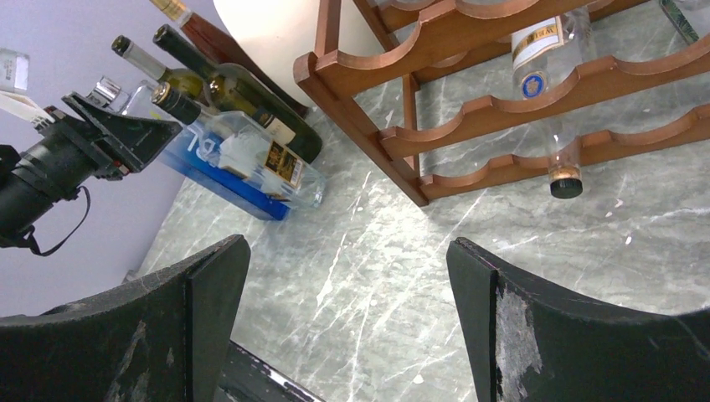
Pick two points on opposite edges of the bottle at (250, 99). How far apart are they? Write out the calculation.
True size ≈ 28.1 cm
Edge pixels: (156, 44), (321, 142)
Apparent size = √((321 - 156)² + (142 - 44)²) = 192 px
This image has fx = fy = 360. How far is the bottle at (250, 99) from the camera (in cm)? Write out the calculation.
Depth = focal length × true size / apparent size = 360 × 28.1 / 192 = 52.7 cm
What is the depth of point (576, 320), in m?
0.062
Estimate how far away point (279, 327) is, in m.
0.536
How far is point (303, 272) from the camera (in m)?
0.553
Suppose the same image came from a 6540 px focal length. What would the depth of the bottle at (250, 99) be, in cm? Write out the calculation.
Depth = focal length × true size / apparent size = 6540 × 28.1 / 192 = 957.2 cm
